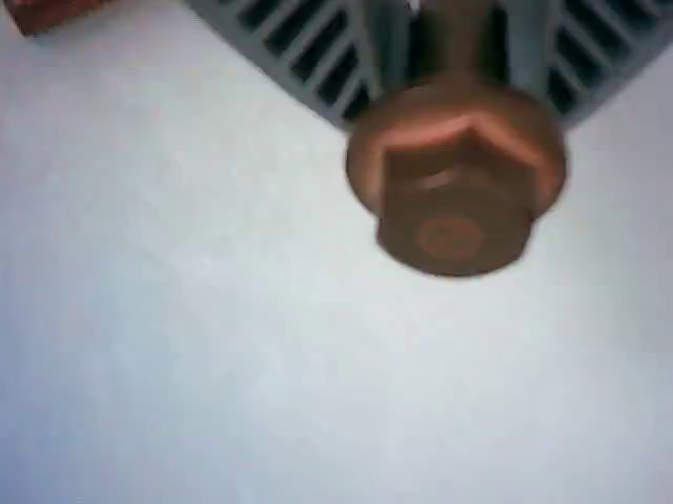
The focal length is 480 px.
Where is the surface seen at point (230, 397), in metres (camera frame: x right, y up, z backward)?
(-0.041, -0.066, -0.209)

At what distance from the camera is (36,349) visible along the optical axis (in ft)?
0.633

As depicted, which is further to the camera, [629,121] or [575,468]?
[575,468]

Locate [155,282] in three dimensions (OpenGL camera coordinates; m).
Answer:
(-0.064, -0.014, -0.181)

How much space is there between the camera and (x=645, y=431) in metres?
0.227

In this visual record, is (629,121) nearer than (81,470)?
Yes

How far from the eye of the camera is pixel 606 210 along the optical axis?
0.573 feet

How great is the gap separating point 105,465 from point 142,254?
11.8 centimetres

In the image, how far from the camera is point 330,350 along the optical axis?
0.199 metres

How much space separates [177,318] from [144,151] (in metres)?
0.068

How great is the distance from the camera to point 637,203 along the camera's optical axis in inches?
6.84

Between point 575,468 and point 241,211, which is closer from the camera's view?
point 241,211

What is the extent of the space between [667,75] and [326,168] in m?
0.113

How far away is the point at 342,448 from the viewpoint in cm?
22.6

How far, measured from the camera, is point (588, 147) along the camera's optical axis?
0.535 feet

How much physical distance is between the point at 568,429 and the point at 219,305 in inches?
6.81

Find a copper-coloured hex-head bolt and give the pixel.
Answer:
(454, 190)

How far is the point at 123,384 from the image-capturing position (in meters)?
0.203
